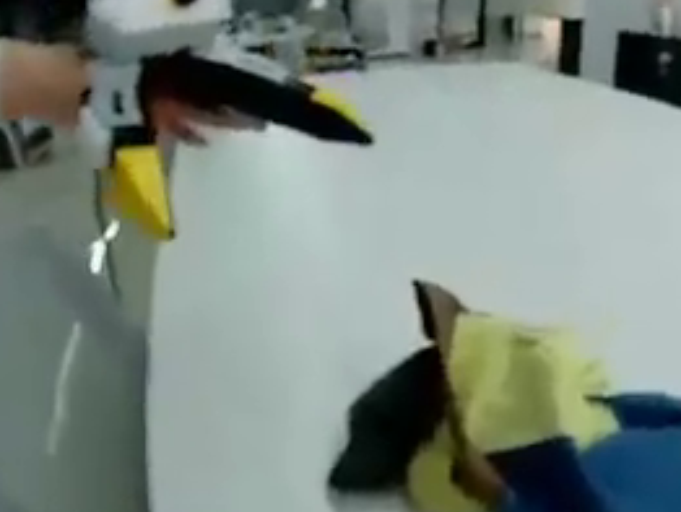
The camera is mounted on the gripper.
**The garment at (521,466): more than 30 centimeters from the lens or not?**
Nope

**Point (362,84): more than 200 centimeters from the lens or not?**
Nope

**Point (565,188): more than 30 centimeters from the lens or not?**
Yep

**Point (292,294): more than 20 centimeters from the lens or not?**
Yep

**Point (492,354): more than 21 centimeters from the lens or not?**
Yep

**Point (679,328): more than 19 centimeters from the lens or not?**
Yep

